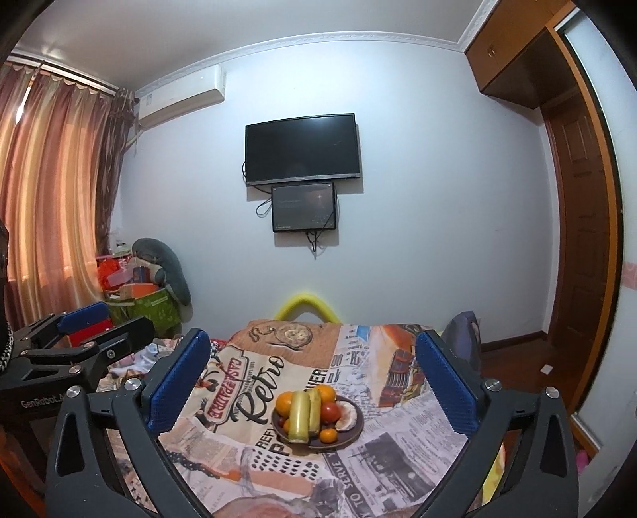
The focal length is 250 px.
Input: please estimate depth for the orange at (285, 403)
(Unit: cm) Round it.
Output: That's 46 cm.
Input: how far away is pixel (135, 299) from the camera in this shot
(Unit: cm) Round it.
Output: It's about 129 cm away.
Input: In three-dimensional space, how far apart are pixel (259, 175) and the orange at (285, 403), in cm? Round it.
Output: About 136 cm.
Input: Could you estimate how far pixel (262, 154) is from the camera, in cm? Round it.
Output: 145 cm, roughly.
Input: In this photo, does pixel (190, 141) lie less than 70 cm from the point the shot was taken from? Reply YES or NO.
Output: NO.
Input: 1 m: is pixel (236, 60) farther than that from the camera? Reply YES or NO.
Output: YES.
